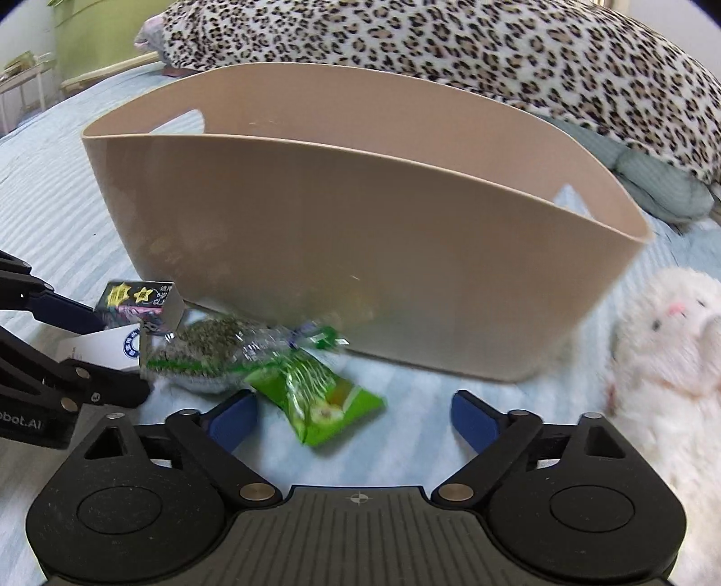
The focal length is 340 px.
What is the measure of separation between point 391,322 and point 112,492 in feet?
0.406

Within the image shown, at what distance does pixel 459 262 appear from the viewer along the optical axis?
0.114 meters

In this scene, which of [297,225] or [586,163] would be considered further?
[586,163]

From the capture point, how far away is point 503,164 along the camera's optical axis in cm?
24.9

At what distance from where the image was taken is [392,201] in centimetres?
10.0

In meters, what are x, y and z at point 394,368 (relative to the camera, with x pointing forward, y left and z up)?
(0.174, -0.018, -0.027)

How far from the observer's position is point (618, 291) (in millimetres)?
249

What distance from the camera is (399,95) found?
0.234 m

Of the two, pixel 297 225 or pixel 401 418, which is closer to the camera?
pixel 297 225

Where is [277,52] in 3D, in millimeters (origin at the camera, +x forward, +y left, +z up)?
(497, 160, 516)

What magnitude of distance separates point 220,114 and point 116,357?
0.216 meters

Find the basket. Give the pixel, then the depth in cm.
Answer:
(361, 234), 11.3 cm

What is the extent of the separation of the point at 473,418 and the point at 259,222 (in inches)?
4.24

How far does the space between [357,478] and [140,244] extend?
0.525ft

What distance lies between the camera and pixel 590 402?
0.562 ft

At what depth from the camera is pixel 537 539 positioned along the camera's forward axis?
41 millimetres

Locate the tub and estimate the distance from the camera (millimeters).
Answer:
(342, 252), 121 millimeters

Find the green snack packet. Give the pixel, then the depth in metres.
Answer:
(324, 403), 0.141 metres

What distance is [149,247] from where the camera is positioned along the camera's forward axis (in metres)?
0.149

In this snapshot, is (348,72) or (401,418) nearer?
(401,418)
